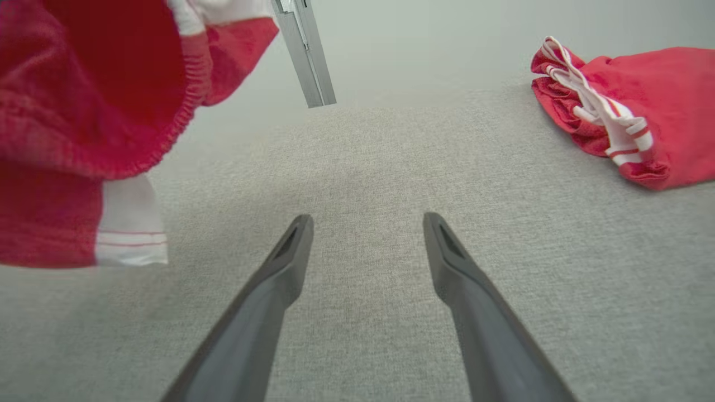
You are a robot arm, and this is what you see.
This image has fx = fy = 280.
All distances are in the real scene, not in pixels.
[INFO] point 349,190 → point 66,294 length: 24.6 cm.
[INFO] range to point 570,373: 11.8 cm.
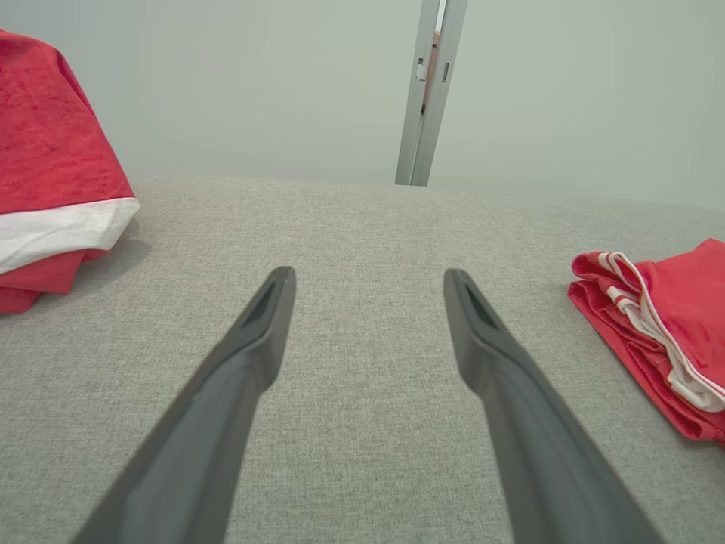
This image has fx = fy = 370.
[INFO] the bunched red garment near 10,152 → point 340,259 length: 24.1 cm.
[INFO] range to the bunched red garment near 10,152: 22.3 cm.
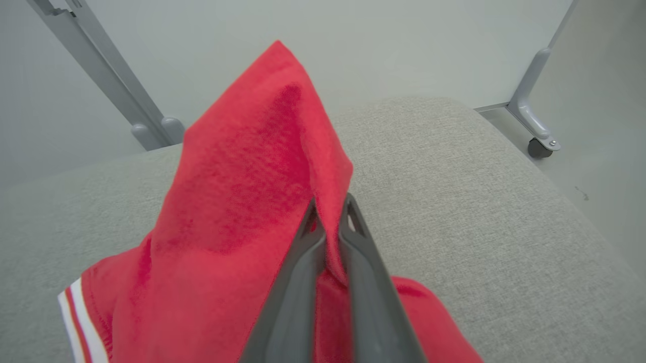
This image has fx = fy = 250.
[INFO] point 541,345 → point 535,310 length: 2.3 cm.
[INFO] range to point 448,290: 18.8 cm.
